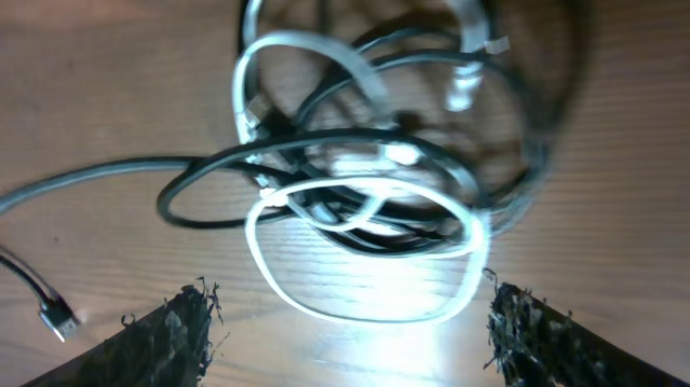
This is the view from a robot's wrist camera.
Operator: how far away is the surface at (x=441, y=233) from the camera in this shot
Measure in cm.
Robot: 18.7 centimeters
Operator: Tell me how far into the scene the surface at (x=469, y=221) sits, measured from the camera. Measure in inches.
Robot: 7.1 inches
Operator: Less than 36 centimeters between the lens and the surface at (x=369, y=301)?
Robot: yes
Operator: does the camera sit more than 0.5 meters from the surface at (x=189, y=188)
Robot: no
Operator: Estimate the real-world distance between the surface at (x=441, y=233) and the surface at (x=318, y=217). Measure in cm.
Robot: 6.6 centimeters
